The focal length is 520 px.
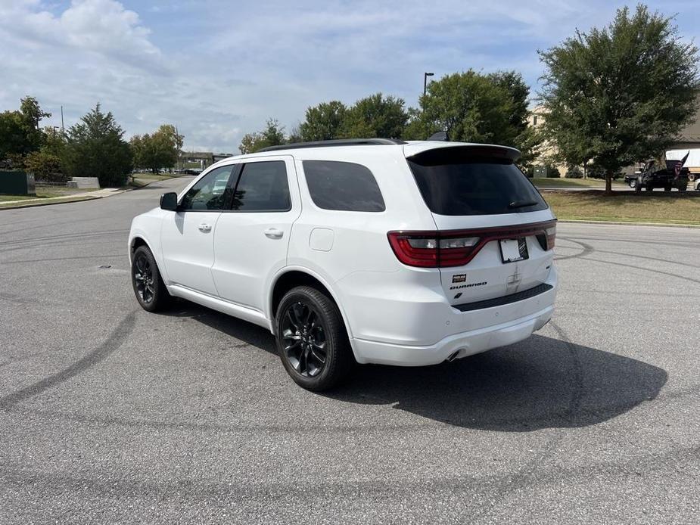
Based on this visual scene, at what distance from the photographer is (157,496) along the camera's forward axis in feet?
8.93

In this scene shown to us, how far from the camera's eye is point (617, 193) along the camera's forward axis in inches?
1027

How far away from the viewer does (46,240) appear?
1246 centimetres

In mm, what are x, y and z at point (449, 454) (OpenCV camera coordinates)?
(603, 1158, 3139)

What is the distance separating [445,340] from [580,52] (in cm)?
2345

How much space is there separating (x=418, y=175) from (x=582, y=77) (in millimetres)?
22676

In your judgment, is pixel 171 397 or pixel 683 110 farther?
pixel 683 110

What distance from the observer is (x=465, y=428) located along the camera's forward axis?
345 cm

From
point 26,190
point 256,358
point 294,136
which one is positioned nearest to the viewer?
point 256,358

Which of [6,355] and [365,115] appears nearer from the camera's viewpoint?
[6,355]

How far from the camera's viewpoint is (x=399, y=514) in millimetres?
2594

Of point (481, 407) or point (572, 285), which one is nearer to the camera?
point (481, 407)

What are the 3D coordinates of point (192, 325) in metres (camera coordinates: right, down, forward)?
(-1.71, 0.69, 5.65)

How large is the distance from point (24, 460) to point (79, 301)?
395 centimetres

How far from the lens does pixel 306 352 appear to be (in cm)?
400

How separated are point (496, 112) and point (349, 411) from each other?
103ft

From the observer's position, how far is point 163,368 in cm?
445

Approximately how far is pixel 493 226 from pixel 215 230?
2.56 metres

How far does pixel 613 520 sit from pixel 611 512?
61mm

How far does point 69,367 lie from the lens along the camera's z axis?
14.6 ft

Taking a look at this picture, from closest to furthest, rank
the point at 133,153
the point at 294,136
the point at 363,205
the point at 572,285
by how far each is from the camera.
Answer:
the point at 363,205, the point at 572,285, the point at 133,153, the point at 294,136

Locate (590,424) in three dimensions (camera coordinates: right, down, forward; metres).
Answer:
(1.62, 1.09, 3.51)

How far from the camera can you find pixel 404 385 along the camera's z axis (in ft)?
13.6
